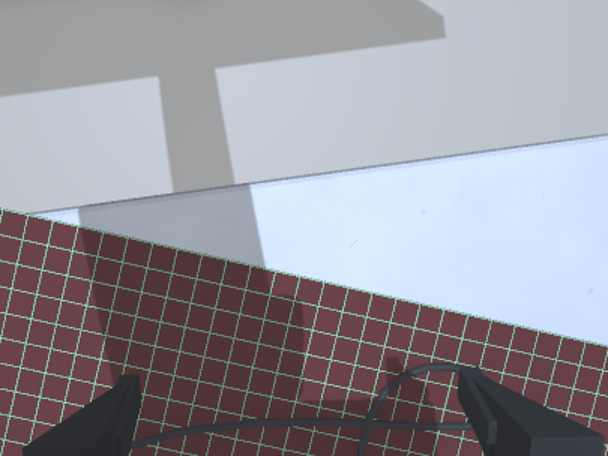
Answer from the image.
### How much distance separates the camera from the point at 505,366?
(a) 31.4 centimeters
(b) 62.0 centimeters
a

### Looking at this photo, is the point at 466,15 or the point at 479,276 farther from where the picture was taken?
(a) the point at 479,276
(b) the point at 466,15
b

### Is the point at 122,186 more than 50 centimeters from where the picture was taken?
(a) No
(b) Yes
b

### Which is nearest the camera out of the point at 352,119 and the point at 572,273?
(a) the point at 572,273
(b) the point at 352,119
a

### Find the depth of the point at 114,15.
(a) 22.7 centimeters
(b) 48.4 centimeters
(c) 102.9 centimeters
c

